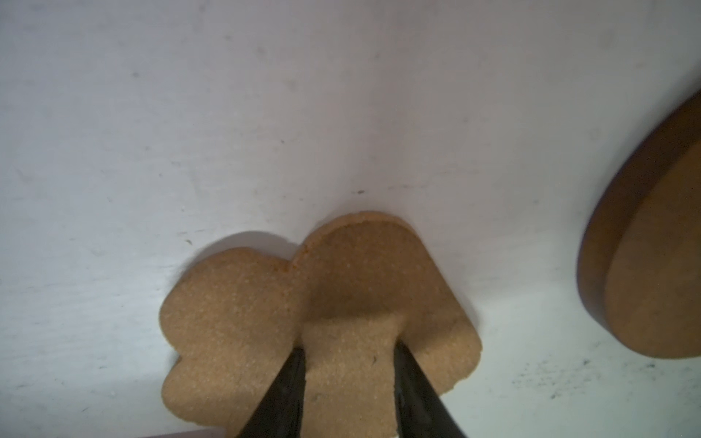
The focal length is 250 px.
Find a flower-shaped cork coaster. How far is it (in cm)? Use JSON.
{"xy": [359, 292], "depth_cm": 7.9}
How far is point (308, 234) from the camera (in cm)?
7.5
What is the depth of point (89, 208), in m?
0.066
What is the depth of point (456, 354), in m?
0.095
